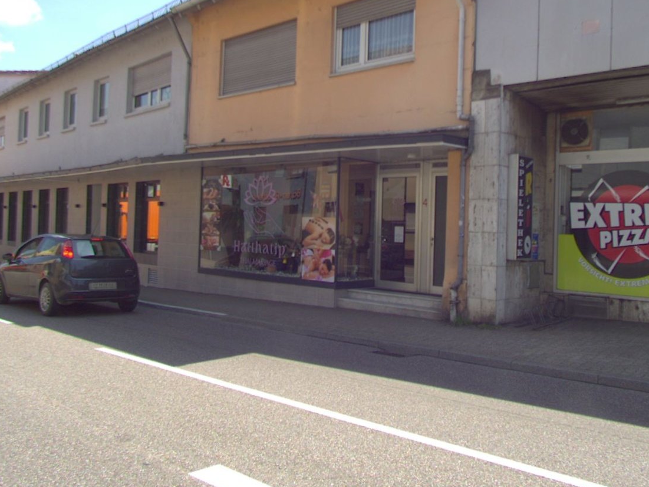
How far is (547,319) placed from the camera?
928 centimetres

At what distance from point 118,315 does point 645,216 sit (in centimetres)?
952

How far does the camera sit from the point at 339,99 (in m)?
11.0

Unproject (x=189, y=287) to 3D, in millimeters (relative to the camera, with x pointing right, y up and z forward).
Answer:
(-3180, -994, 14165)

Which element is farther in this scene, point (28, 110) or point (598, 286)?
point (28, 110)

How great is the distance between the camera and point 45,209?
73.8 ft

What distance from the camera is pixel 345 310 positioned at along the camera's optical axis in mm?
10918

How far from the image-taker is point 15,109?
2476cm

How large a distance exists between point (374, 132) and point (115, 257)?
566cm

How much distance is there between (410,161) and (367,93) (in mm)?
1563

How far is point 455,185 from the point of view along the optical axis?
1060 cm

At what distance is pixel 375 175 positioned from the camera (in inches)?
545

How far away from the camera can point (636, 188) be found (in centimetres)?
878

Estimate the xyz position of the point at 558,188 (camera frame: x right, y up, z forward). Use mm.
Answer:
(3889, 884, 9563)

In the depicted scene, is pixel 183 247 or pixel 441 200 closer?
pixel 441 200

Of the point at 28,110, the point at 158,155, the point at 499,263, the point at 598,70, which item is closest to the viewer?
the point at 598,70

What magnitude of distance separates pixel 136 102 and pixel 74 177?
2730 mm

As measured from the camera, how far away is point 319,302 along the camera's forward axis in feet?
36.9

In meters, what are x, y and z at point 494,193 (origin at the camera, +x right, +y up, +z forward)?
(2.60, 0.74, 8.80)

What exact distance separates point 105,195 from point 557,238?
43.6 ft

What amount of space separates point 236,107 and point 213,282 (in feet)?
12.7

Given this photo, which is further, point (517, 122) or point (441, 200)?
point (441, 200)

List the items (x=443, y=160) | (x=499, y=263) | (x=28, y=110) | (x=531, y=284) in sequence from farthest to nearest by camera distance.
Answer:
(x=28, y=110), (x=443, y=160), (x=531, y=284), (x=499, y=263)
